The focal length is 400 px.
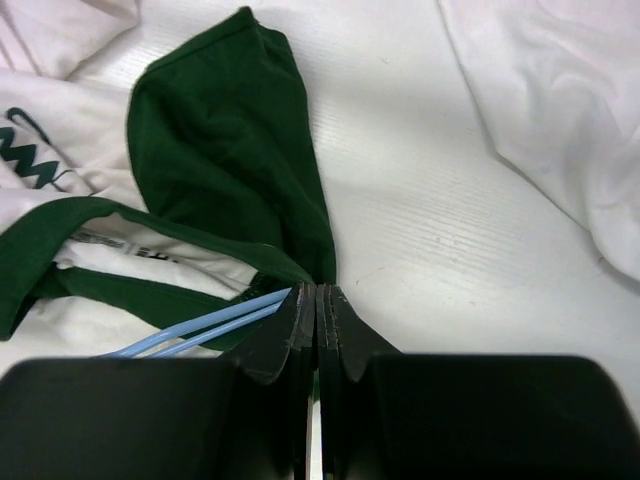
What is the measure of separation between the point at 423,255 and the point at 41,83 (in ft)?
0.88

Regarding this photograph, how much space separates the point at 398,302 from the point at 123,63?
243 mm

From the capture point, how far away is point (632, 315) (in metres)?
0.25

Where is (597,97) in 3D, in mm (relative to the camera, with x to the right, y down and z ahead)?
(164, -82, 227)

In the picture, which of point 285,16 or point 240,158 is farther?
point 285,16

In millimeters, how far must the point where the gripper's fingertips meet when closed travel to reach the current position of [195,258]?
101

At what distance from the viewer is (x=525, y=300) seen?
9.93 inches

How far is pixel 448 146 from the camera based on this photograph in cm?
24.9

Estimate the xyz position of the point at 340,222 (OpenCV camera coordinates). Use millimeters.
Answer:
(16, -10, 258)

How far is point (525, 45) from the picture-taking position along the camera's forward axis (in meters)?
0.23

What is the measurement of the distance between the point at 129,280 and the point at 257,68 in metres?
0.14

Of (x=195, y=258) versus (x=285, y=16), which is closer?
(x=195, y=258)

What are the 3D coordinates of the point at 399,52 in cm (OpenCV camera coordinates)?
(5.3, -11.8, 24.8)

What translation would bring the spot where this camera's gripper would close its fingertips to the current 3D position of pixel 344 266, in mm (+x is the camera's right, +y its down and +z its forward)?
(18, -2, 110)

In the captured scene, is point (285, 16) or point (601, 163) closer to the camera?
point (601, 163)

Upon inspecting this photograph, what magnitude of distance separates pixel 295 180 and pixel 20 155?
171 millimetres

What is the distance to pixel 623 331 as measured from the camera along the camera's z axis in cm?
24.9

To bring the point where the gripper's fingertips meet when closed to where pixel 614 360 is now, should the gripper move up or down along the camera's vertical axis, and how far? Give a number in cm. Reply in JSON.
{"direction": "down", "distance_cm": 5.8}

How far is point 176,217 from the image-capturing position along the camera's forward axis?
0.749 feet

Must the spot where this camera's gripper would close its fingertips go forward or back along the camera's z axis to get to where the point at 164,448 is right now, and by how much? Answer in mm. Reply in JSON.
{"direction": "back", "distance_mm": 117}

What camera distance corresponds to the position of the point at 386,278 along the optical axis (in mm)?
258

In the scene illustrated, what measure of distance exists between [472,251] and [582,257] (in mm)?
69

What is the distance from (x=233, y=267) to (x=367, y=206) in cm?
9.3

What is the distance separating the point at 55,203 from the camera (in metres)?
0.21

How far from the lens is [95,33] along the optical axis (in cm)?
24.6
